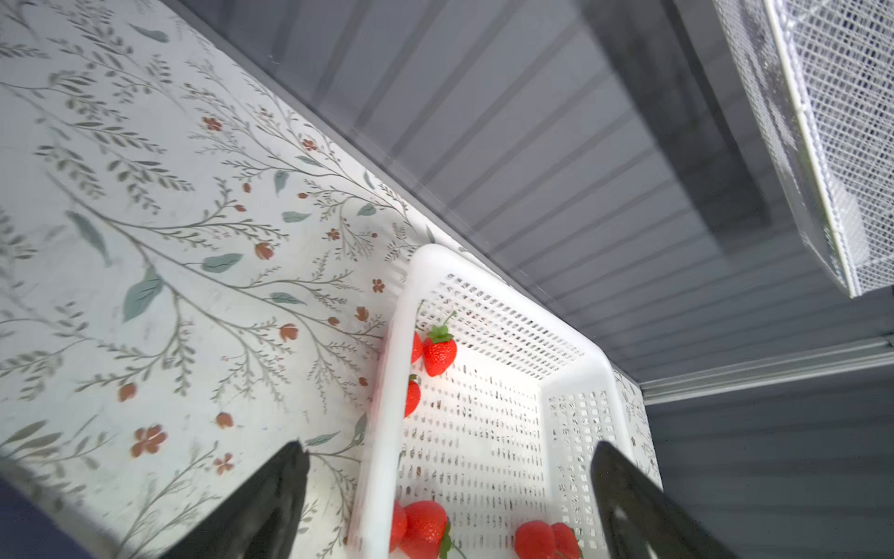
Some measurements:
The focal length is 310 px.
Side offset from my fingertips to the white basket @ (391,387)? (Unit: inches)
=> left by 1.4
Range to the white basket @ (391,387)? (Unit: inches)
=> 8.0
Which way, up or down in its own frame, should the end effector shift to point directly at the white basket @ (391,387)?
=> down
